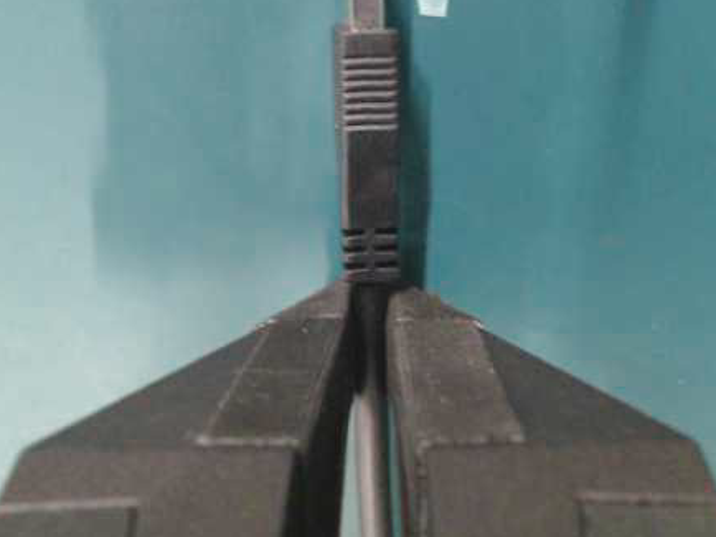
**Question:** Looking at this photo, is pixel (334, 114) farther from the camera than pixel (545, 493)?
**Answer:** yes

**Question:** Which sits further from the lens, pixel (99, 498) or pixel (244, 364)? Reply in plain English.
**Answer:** Of the two, pixel (244, 364) and pixel (99, 498), the farther is pixel (244, 364).

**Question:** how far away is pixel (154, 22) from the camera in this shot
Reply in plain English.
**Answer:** In this image, the depth of pixel (154, 22) is roughly 5.6 in.

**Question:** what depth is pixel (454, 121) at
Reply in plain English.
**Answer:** The picture puts pixel (454, 121) at a depth of 5.6 in.

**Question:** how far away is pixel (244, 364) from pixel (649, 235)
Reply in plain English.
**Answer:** Straight-line distance, pixel (649, 235) to pixel (244, 364): 2.5 in.

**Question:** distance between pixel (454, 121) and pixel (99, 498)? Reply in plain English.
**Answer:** The real-world distance between pixel (454, 121) and pixel (99, 498) is approximately 3.2 in.

